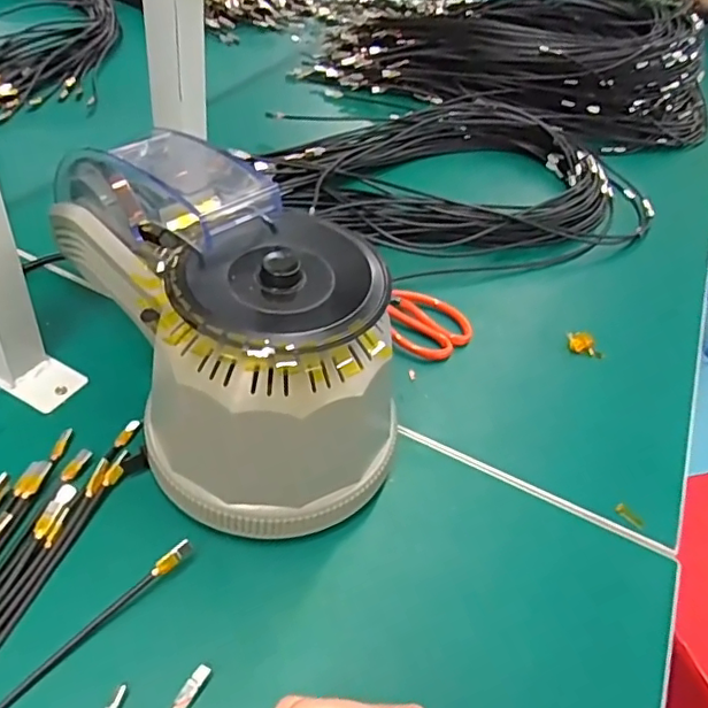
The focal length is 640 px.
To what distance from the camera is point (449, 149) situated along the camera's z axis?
0.796 m

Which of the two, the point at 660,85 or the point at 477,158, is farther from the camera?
the point at 660,85

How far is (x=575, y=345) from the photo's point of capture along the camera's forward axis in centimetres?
55.2

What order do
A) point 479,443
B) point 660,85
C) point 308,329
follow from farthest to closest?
point 660,85 > point 479,443 > point 308,329

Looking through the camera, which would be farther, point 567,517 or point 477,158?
point 477,158

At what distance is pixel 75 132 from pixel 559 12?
81.0 centimetres

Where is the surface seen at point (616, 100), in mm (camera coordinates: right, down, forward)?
(363, -350, 882)

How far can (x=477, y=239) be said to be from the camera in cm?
64.2

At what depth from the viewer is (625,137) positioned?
0.863 m

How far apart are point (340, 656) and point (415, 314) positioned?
28.2 centimetres

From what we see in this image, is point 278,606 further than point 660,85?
No

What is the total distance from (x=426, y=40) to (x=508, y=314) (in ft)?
1.666

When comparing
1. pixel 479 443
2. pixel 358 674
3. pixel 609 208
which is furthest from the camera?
pixel 609 208

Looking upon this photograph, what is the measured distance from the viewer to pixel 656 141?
876 millimetres

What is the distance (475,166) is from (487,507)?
20.00 inches

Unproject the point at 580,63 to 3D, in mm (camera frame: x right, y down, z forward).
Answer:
(297, -380, 834)

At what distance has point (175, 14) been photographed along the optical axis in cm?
43.2

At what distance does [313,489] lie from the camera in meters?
0.373

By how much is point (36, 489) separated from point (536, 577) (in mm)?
305

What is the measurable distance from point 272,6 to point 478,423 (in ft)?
2.834

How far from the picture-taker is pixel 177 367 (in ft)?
1.085

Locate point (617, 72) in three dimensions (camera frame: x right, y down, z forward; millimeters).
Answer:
(358, -382, 865)

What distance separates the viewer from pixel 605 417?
0.505m
